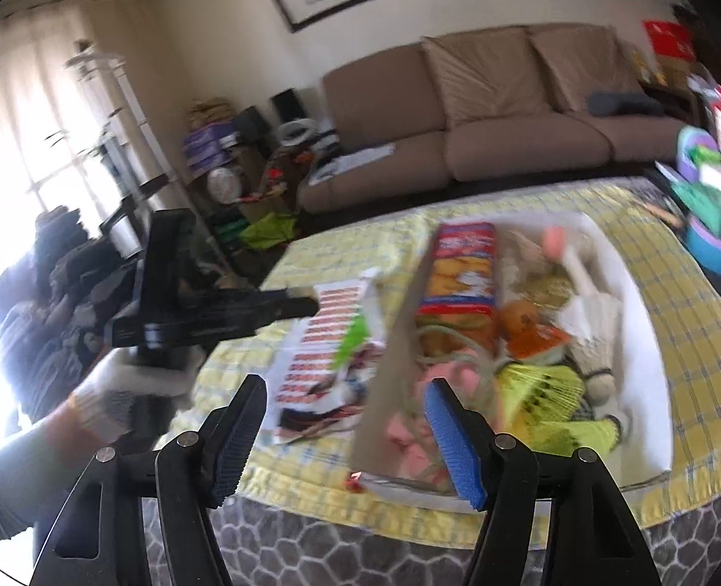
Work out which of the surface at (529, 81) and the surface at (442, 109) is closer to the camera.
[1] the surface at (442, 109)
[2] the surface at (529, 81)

[2]

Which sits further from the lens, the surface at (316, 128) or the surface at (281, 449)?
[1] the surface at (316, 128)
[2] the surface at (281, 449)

[1]

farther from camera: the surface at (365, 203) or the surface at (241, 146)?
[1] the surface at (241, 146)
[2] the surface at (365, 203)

[1]

